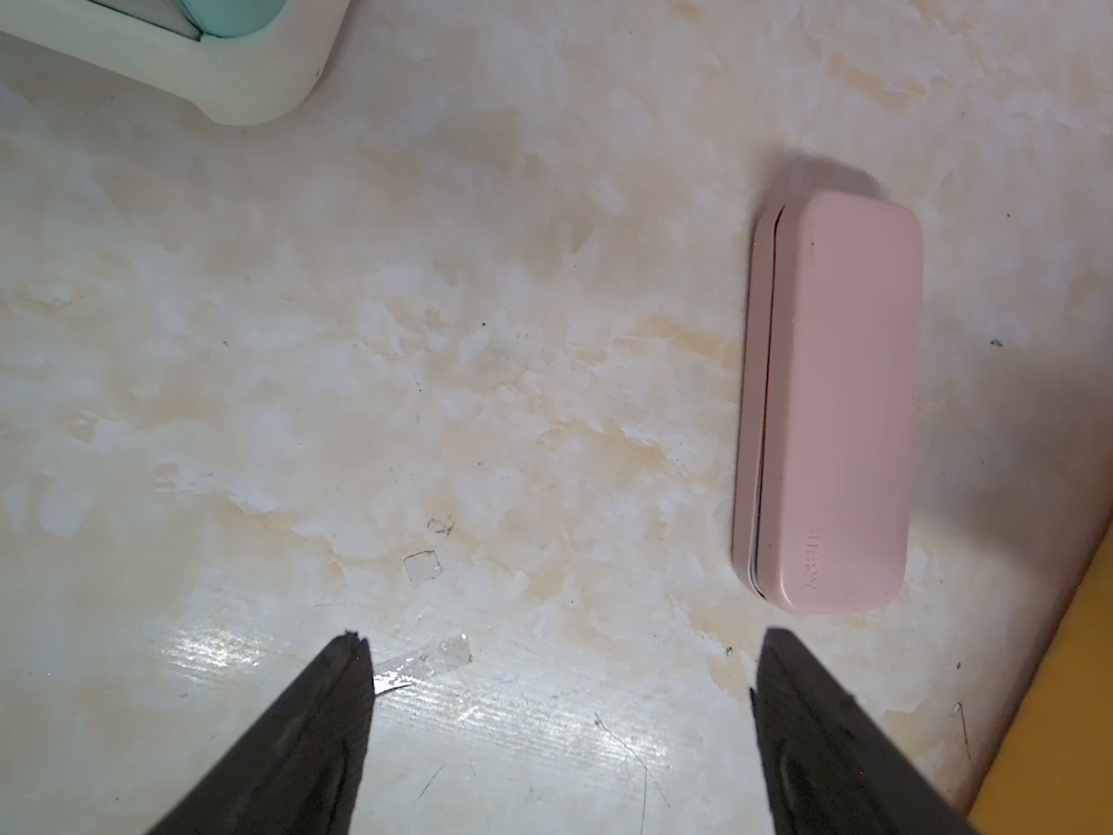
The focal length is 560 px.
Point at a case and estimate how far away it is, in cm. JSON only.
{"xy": [829, 398], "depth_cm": 22.2}
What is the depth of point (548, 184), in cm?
22.2
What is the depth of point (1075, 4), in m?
0.303
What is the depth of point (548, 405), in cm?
22.4
